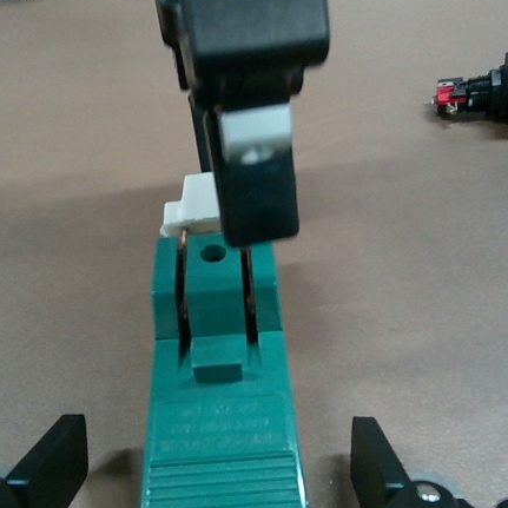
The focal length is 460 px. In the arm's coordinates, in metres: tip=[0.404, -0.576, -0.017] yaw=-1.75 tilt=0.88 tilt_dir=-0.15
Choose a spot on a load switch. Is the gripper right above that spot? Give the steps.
Load switch: pixel (220, 454)
Going straight down, the gripper lands at: (218, 442)
Offset right in the image: about 0.005 m
Offset up in the image: about -0.021 m
Image right, in the arm's axes = (cos(yaw), sin(yaw)) = (cos(-1.75), sin(-1.75)) = (-0.178, -0.984)
Image up, in the arm's axes = (-sin(yaw), cos(yaw)) = (0.984, -0.178)
Move = offset right * image right + offset up * image up = 0.005 * (-0.178, -0.984) + (-0.021) * (0.984, -0.178) = (-0.022, -0.001) m
Target = tip + move = (0.404, -0.576) + (-0.022, -0.001) = (0.382, -0.577) m
Distance to move = sqrt((-0.022)^2 + (-0.001)^2) = 0.022 m
Lined up (within 0.02 m)? 0.022 >= 0.02, so no
